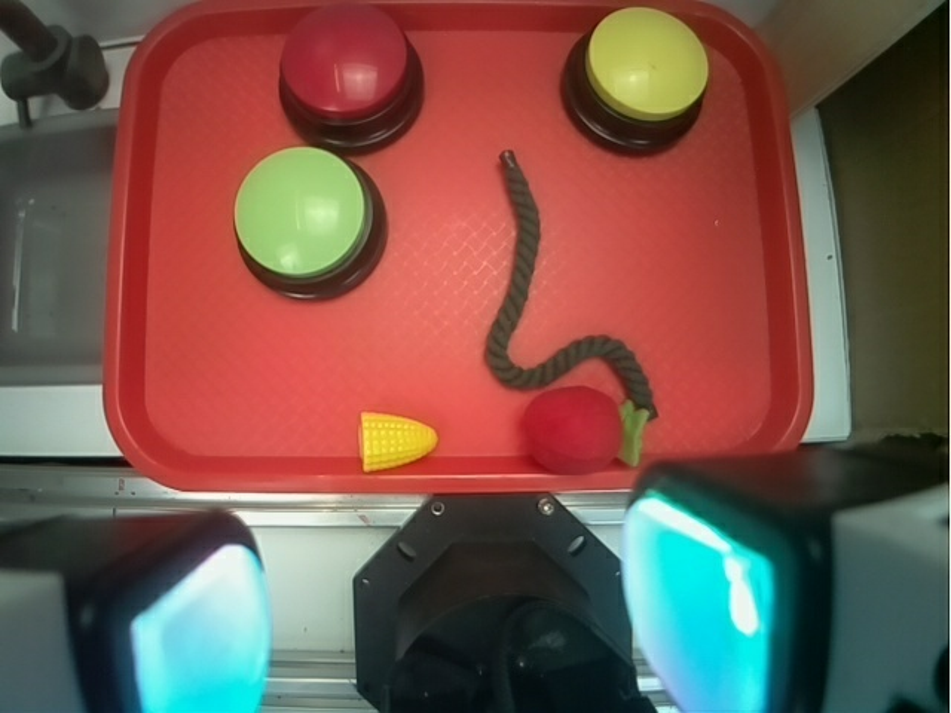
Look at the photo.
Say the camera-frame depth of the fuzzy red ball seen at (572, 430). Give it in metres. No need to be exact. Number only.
0.25
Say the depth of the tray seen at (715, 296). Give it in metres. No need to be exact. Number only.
0.29
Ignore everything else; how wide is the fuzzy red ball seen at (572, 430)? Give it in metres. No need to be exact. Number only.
0.05
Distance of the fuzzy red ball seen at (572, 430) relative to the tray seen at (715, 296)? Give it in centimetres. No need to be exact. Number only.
13
